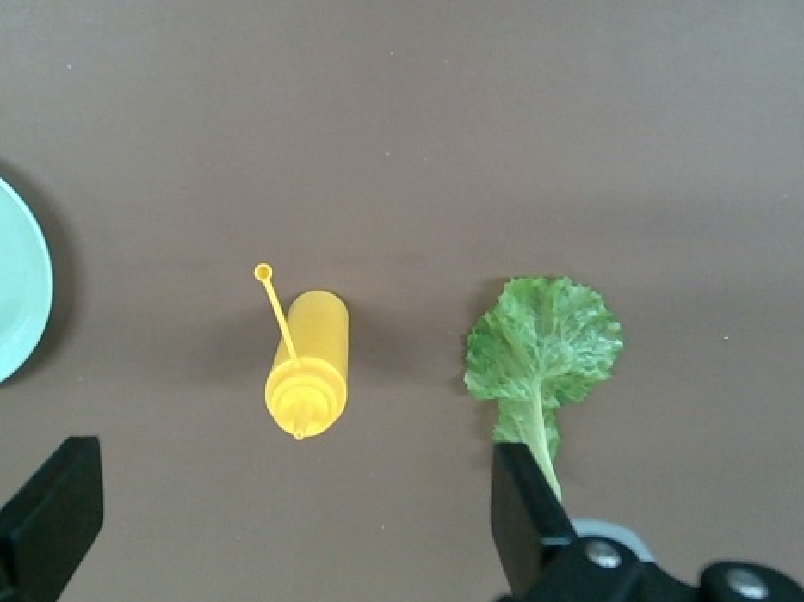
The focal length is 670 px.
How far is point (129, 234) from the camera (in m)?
0.513
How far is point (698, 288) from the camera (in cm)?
51.3
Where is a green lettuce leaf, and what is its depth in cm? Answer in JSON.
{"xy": [546, 341], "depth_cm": 50.3}
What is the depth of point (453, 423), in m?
0.536
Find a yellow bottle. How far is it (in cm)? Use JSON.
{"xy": [305, 384], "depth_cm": 37.2}
